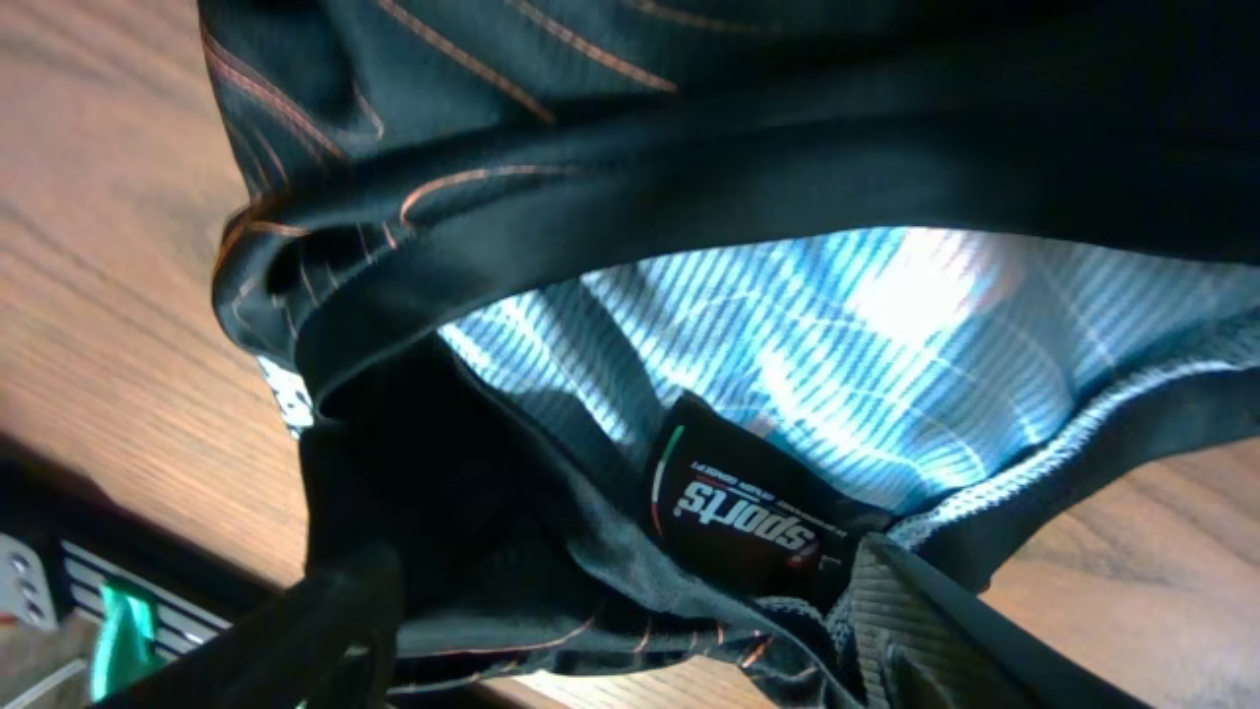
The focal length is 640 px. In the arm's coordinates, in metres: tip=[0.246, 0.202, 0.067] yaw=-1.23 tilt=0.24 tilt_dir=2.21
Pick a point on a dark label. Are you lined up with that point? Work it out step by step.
Dark label: pixel (755, 522)
Spot straight below the gripper: (667, 439)
Offset right in the image ≈ 0.019 m
Offset up in the image ≈ -0.021 m
Image right, in the arm's axes = (cos(yaw), sin(yaw)) = (cos(-1.23), sin(-1.23)) = (0.334, -0.942)
Image up, in the arm's axes = (-sin(yaw), cos(yaw)) = (0.942, 0.334)
Move = offset right × image right + offset up × image up = 0.019 × (0.334, -0.942) + (-0.021) × (0.942, 0.334) = (-0.013, -0.025) m
Goal = tip + move = (0.246, 0.202) + (-0.013, -0.025) = (0.233, 0.177) m
Distance to move = √((-0.013)² + (-0.025)²) = 0.028 m
Lined up (within 0.02 m)? 0.028 ≥ 0.02, so no
